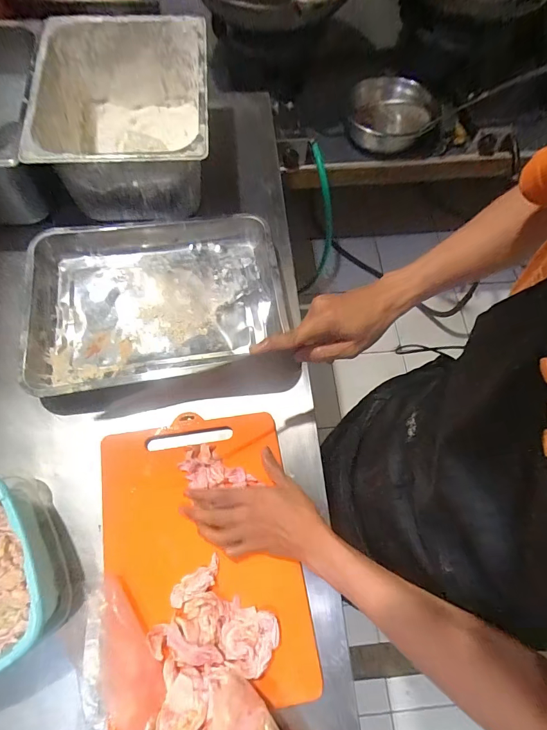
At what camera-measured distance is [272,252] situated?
23.46 inches

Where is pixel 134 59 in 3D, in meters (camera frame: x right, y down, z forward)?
(-0.256, -0.550, 0.699)

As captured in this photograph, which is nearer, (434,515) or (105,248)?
(434,515)

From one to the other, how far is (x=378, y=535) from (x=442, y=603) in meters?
0.10

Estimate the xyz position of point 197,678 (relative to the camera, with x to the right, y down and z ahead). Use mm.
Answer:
(-86, 352, 376)

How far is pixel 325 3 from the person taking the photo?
0.88 metres

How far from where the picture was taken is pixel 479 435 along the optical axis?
286 millimetres

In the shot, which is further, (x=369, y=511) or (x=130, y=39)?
(x=130, y=39)

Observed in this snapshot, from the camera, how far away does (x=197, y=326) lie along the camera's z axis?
0.60 meters

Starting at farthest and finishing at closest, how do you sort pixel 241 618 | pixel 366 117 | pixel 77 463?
pixel 366 117
pixel 77 463
pixel 241 618

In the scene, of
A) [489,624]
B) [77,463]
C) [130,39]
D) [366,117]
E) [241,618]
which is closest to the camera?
[489,624]

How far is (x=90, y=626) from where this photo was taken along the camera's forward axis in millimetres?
369

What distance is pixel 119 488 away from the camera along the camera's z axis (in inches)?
18.96

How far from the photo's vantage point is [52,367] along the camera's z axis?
1.781 feet

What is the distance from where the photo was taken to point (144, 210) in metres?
0.65

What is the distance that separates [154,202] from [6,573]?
0.58 m

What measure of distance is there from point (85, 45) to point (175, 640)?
0.96m

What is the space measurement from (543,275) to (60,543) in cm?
57.9

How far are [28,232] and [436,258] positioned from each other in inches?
26.71

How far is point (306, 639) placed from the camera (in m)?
0.43

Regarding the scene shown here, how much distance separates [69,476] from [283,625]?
349 mm

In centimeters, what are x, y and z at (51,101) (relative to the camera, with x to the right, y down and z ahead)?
(-36.3, -42.2, 60.9)

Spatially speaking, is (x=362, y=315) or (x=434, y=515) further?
(x=362, y=315)
